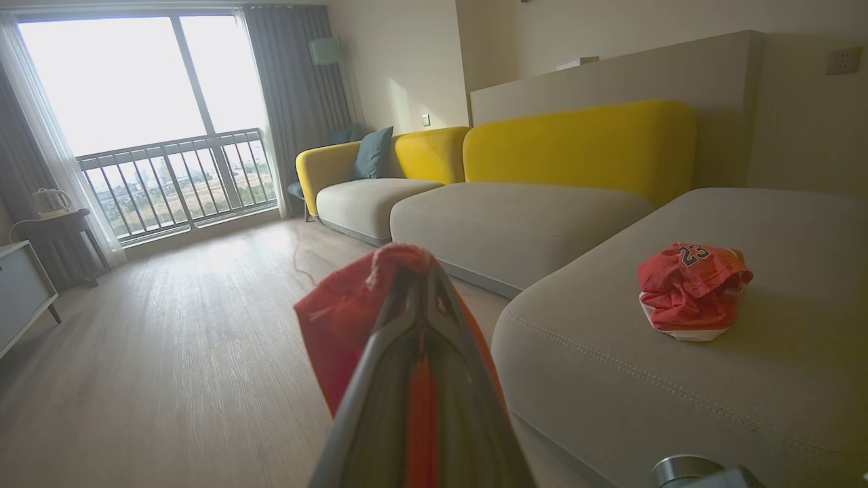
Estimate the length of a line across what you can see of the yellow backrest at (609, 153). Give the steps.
True size ≈ 112.7 cm
Endpoints: (463, 153), (694, 153)
Size in the image = 694 - 463 = 231 px
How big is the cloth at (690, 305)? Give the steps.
True size ≈ 13.7 cm
Endpoints: (686, 340), (698, 245)
Size in the image = √((698 - 686)² + (340 - 245)²) = 96 px
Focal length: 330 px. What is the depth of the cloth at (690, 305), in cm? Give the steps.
Depth = focal length × true size / size in the image = 330 × 13.7 / 96 = 47.1 cm
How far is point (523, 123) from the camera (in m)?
1.652
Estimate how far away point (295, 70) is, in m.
3.261
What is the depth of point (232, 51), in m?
3.085
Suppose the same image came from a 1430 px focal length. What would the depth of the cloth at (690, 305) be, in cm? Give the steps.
Depth = focal length × true size / size in the image = 1430 × 13.7 / 96 = 204.1 cm
